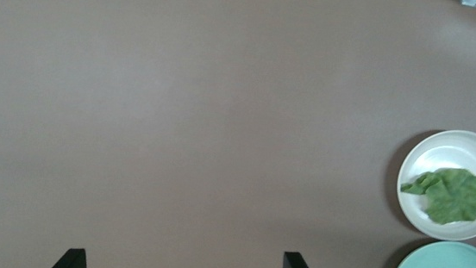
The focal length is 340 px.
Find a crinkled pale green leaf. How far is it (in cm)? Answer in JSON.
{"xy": [449, 189], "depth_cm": 59.9}
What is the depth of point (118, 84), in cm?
64.3
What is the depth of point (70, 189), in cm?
65.6
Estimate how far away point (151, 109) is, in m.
0.64
